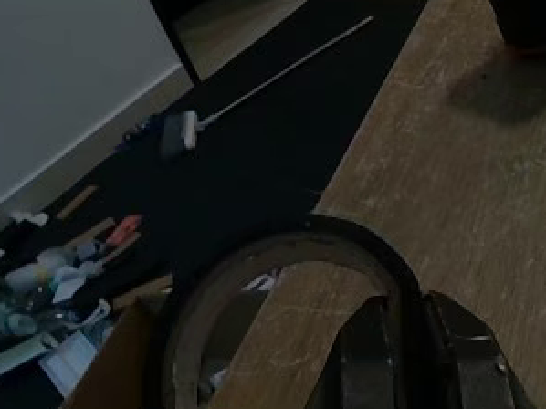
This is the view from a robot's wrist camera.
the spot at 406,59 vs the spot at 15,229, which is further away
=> Farther: the spot at 15,229
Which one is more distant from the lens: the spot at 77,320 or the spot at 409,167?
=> Probably the spot at 77,320.
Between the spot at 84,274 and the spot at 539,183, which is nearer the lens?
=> Closer: the spot at 539,183
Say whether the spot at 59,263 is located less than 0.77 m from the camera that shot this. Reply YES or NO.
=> NO
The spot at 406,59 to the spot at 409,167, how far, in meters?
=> approx 0.10 m
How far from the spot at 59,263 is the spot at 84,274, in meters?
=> Close to 0.08 m.
